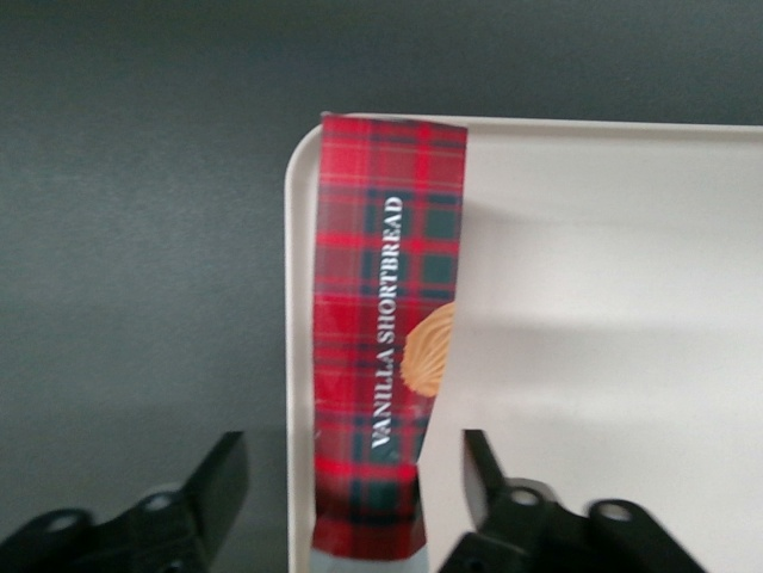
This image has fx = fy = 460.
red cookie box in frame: true
